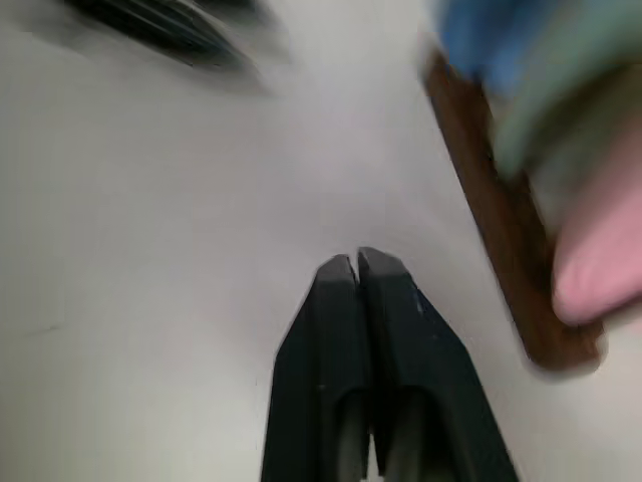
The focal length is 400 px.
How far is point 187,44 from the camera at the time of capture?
194 mm

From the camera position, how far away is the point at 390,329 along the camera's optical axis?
0.065m

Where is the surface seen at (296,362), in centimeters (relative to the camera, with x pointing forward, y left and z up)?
(6.3, 0.3, -1.9)

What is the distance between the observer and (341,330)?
65 mm

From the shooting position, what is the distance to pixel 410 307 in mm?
69

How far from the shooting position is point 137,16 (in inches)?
7.23

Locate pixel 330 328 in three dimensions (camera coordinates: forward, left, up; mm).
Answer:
(66, -3, -15)

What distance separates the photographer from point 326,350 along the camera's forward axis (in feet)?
0.205

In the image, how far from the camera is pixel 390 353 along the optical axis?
0.062 meters

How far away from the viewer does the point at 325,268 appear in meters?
0.082

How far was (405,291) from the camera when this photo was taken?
7.1cm
